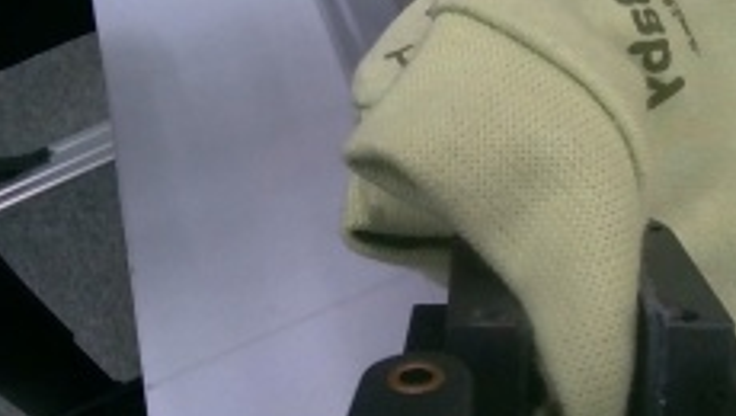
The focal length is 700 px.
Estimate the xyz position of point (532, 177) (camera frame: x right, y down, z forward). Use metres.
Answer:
(0.019, -0.003, 0.077)

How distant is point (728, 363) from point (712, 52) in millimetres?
62

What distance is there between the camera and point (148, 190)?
1.011ft

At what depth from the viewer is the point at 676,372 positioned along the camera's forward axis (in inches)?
2.77

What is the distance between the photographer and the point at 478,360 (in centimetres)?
7.6

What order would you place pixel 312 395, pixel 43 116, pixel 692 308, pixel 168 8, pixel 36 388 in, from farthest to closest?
pixel 43 116, pixel 36 388, pixel 168 8, pixel 312 395, pixel 692 308

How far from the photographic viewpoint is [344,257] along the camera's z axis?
10.29 inches

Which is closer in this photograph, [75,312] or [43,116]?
[75,312]

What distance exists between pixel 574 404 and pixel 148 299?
0.230 m

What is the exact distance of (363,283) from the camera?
0.830 ft

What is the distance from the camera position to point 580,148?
7.7cm

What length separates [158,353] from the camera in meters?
0.266

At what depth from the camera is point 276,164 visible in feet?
0.965

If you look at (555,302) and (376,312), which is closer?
(555,302)

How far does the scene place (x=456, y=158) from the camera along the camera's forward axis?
0.253ft

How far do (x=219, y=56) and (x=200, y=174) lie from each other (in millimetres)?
65

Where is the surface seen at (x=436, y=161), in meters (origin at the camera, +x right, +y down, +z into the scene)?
(0.008, -0.005, 0.077)

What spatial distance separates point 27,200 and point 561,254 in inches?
53.77

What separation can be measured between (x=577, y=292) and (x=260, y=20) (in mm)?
292

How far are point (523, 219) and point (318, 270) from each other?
0.189m

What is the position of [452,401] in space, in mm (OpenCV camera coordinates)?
(8, 19, 67)

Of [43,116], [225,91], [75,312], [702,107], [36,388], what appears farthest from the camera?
[43,116]
